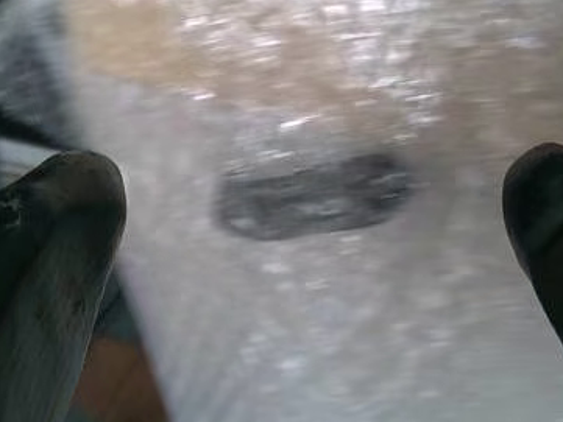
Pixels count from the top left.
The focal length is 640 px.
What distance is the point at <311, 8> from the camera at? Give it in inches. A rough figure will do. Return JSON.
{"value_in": 5}
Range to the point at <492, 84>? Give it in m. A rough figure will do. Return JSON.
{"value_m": 0.11}
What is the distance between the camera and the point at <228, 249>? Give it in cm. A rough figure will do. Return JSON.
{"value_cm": 16}
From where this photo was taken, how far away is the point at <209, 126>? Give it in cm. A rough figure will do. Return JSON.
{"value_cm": 14}
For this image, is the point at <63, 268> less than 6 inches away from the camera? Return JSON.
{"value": true}
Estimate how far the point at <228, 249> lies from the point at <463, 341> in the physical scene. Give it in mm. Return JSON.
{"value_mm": 59}
